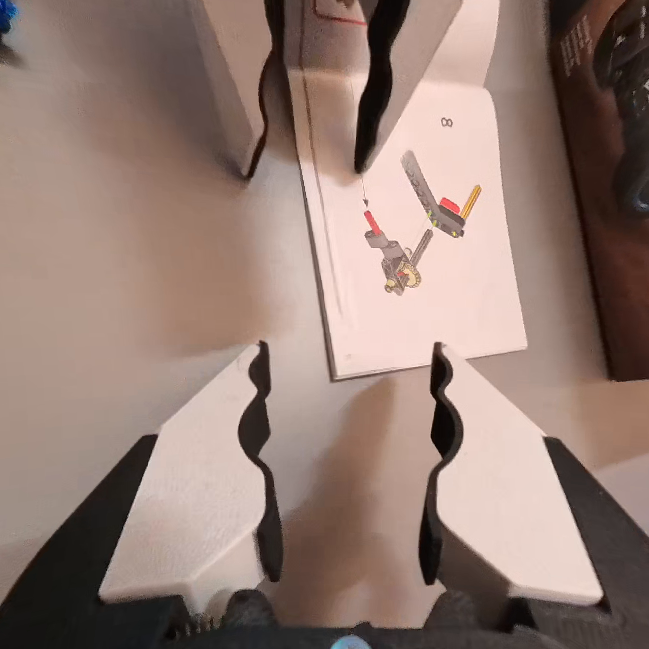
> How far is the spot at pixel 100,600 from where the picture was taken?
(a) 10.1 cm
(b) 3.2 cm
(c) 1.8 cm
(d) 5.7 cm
d
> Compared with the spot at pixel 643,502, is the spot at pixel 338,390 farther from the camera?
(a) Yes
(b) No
b
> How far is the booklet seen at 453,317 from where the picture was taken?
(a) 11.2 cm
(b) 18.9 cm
b
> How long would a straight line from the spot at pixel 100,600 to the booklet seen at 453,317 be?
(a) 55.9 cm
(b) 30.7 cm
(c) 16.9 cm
c
